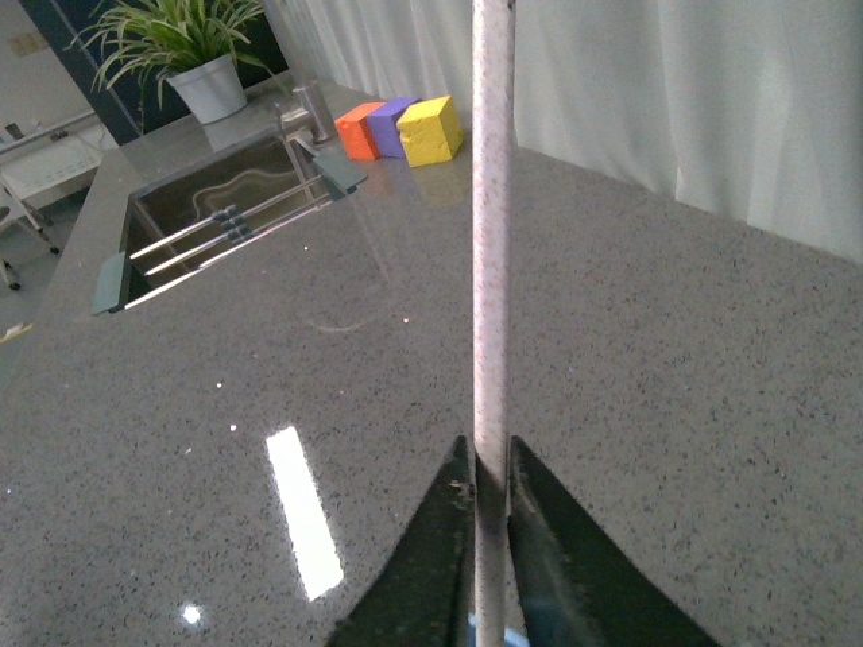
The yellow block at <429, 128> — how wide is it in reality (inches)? 2.9 inches
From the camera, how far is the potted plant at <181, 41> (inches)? 46.2 inches
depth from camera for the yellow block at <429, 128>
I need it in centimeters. 64.1 centimeters
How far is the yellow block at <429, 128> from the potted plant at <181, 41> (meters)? 0.862 meters
